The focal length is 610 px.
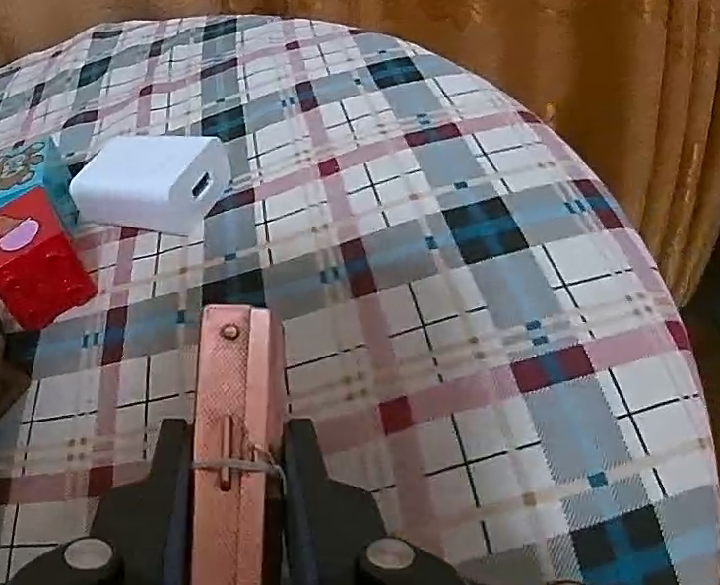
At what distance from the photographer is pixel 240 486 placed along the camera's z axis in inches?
3.96

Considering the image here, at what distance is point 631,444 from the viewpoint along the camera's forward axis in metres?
0.131

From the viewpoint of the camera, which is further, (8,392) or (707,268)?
(707,268)

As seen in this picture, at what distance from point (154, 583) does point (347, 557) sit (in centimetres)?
2.8

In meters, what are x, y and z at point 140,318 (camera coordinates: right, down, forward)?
(-0.072, 0.009, 0.190)

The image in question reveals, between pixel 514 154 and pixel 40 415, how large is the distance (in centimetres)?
18.3

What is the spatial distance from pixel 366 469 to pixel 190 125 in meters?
0.192

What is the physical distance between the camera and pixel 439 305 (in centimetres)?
17.0

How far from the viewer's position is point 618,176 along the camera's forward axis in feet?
2.062

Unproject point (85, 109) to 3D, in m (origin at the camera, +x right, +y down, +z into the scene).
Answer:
(-0.148, -0.102, 0.297)

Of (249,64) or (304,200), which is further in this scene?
(249,64)

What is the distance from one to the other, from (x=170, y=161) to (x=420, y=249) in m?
0.099

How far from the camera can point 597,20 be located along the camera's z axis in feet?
1.776

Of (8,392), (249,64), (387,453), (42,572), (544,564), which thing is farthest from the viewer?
(249,64)

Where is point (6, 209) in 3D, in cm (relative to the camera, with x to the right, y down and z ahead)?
(-13.0, -3.1, 19.5)

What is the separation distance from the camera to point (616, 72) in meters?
0.556

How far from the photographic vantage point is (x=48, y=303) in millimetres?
190

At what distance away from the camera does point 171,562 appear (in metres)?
0.077

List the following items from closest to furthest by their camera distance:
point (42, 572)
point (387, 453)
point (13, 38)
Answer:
point (42, 572) < point (387, 453) < point (13, 38)

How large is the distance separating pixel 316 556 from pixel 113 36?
15.04 inches

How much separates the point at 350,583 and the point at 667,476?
87mm

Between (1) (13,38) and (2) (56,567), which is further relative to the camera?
(1) (13,38)

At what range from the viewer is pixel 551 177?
0.198 metres
